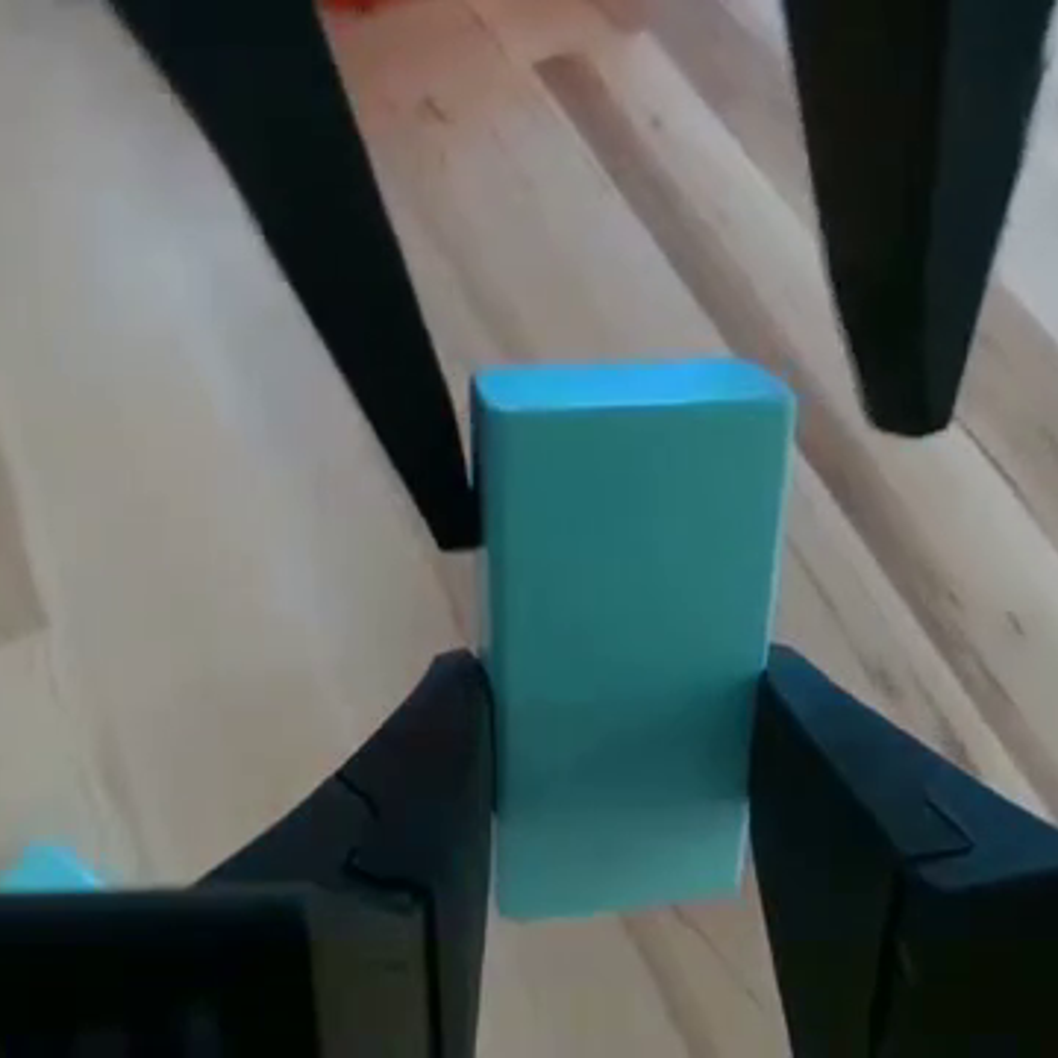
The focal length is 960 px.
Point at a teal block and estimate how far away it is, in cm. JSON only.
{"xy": [627, 451], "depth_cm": 9.1}
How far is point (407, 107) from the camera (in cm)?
30.4
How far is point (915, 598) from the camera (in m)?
0.233
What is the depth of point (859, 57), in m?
0.104
